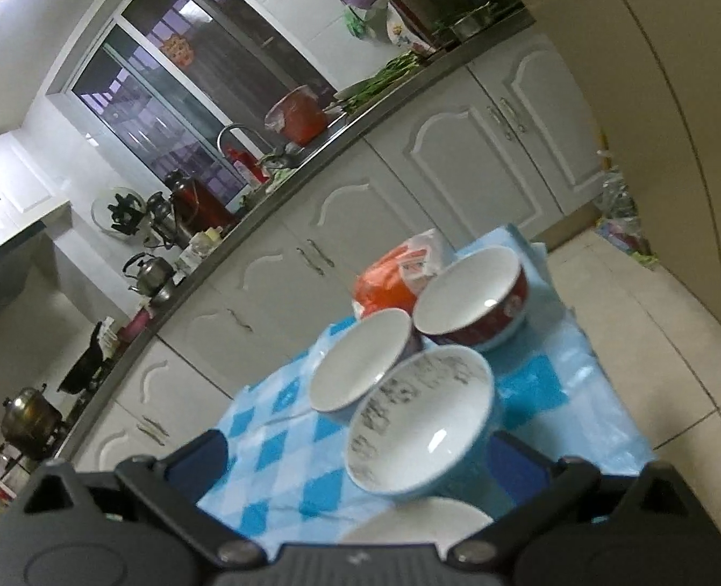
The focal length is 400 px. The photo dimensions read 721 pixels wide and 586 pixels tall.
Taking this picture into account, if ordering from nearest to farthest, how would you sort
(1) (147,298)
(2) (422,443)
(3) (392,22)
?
1. (2) (422,443)
2. (3) (392,22)
3. (1) (147,298)

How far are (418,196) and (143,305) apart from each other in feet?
4.289

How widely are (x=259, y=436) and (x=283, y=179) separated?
2.932ft

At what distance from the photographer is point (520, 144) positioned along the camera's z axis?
3.607 ft

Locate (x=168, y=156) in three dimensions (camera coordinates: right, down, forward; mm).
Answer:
(-941, -699, 1758)

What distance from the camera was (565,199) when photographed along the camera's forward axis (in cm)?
116.1

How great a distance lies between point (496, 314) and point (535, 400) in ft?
0.229

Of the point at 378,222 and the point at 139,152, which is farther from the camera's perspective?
the point at 139,152

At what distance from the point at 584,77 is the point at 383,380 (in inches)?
30.55

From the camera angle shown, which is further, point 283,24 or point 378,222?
point 283,24

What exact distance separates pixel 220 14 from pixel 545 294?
6.116 feet

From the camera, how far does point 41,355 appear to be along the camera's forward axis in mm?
1394

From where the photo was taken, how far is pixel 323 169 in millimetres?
1180

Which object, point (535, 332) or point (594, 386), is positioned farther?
point (535, 332)

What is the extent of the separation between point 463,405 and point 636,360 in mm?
728

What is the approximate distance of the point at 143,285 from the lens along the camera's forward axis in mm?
1642

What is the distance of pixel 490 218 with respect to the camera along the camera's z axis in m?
1.219

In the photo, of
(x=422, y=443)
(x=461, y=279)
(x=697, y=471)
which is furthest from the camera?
(x=697, y=471)

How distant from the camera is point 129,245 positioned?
1785 millimetres

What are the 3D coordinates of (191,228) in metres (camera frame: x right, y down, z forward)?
(-0.724, -0.291, 1.625)

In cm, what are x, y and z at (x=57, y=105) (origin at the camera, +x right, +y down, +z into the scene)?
(-155.4, -103.8, 148.4)

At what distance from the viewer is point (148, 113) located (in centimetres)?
165.7

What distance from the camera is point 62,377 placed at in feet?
4.695
